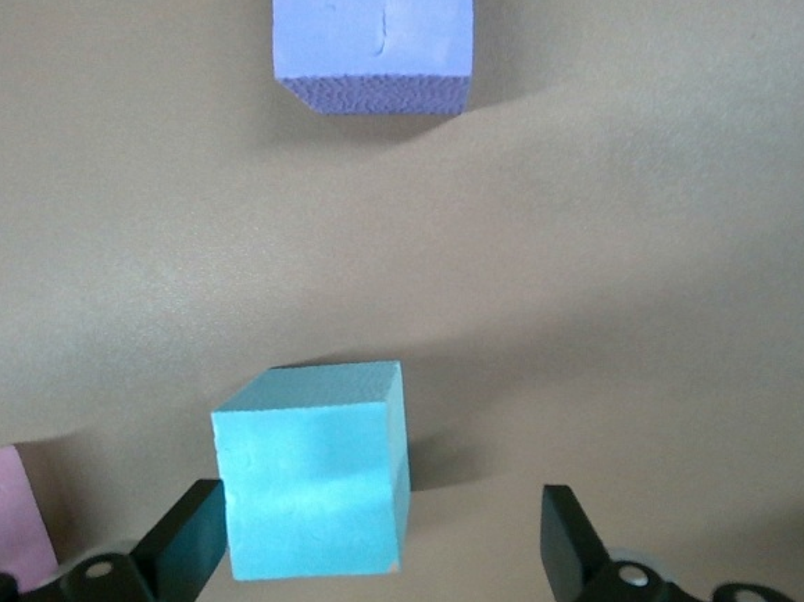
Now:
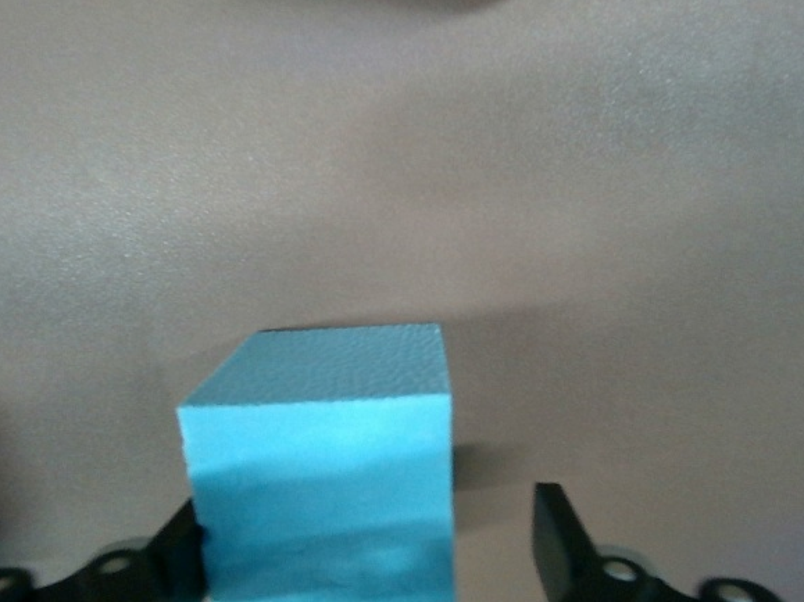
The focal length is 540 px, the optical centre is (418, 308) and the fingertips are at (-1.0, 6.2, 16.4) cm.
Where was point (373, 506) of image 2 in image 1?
[339, 481]
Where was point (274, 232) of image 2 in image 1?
[283, 301]
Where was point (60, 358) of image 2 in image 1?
[137, 402]
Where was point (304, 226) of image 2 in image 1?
[304, 295]
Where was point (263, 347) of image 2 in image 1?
[271, 378]
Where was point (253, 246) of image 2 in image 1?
[269, 312]
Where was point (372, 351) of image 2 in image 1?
[346, 378]
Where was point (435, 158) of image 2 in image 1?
[391, 241]
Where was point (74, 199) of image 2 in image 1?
[146, 288]
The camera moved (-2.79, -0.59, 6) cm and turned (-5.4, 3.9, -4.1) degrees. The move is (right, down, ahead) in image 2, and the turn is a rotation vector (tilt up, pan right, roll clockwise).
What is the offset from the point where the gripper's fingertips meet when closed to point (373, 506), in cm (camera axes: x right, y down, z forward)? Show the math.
Same point in image 1: (339, 481)
Lens distortion: small
Without the rotation = (339, 481) rotated by (5.4, -3.9, 4.1) degrees = (293, 421)
Parallax in y = 421 - 506 = -85 px
Pixels from centre = 421 - 308 = 113 px
Depth = (focal length · move down - pixels from centre · move ahead) / parallax = (540 · (-0.59) - 113 · 6) / (-85) = (-318.6 - 678) / (-85) = -996.6 / (-85) = 11.7 cm
Right of the camera = (x - centre x) · depth / focal length = (373 - 418) · 11.7 / 540 = -1.0 cm
Down from the camera = (y - centre y) · depth / focal length = (506 - 308) · 11.7 / 540 = 4.3 cm
From the fingertips = (right, down, depth) - fingertips = (-1.0, 4.3, 11.7) - (-1.0, 6.2, 16.4) = (0.0, -1.9, -4.7) cm
Is that point where the fingertips would close? no
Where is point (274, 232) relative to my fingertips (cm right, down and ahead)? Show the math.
Same point in image 1: (283, 301)
Lens distortion: small
Without the rotation = (283, 301) rotated by (5.4, -3.9, 4.1) degrees = (245, 238)
Parallax in x = 245 - 274 = -29 px
Pixels from centre = 245 - 418 = -173 px
Depth = (focal length · move right - pixels from centre · move ahead) / parallax = (540 · (-2.79) - (-173) · 6) / (-29) = (-1506.6 - (-1038)) / (-29) = -468.6 / (-29) = 16.2 cm
Right of the camera = (x - centre x) · depth / focal length = (274 - 418) · 16.2 / 540 = -4.3 cm
Down from the camera = (y - centre y) · depth / focal length = (232 - 308) · 16.2 / 540 = -2.3 cm
From the fingertips = (right, down, depth) - fingertips = (-4.3, -2.3, 16.2) - (-1.0, 6.2, 16.4) = (-3.3, -8.5, -0.2) cm
Is that point where the fingertips would close? no
